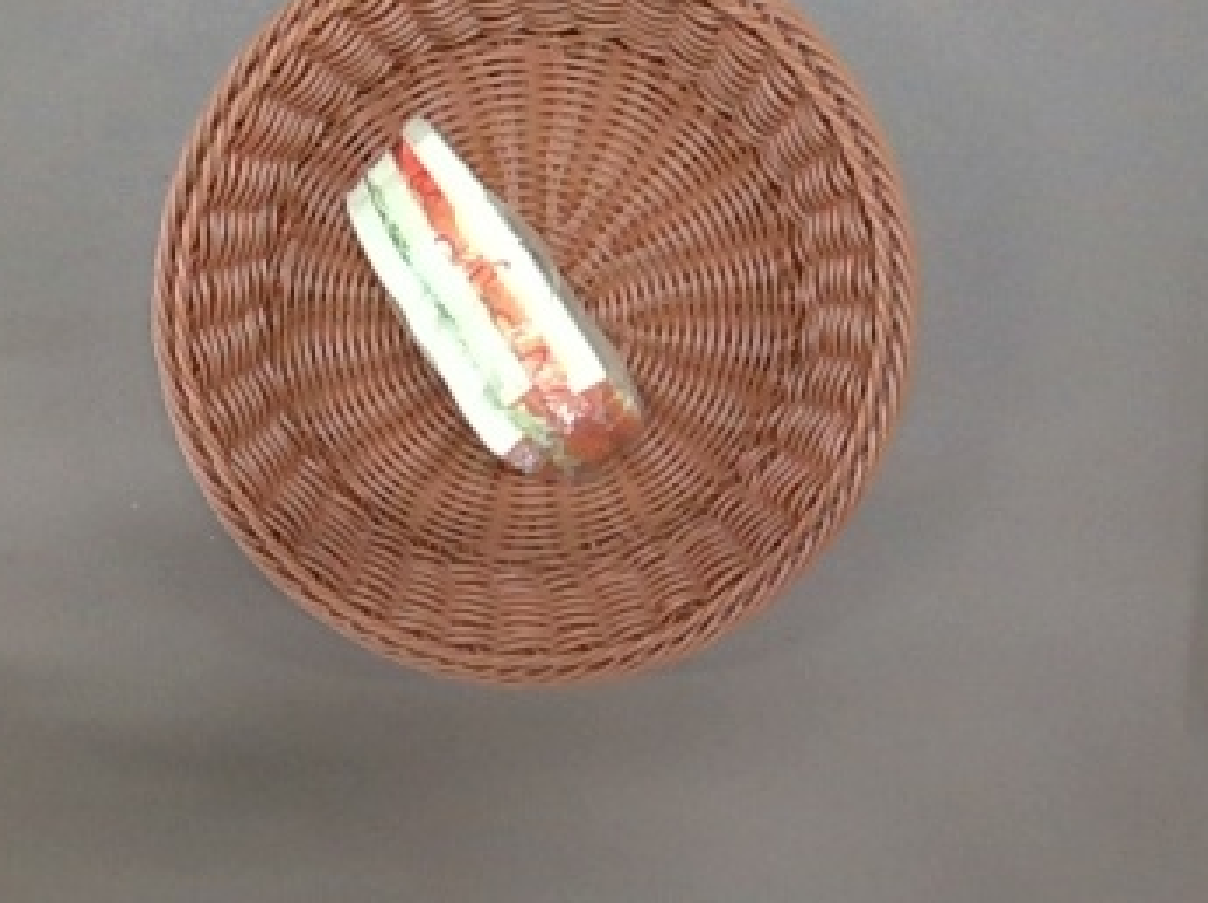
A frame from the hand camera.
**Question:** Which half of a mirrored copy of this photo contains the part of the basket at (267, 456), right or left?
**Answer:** right

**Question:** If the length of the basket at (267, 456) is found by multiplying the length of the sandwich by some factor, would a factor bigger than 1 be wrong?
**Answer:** no

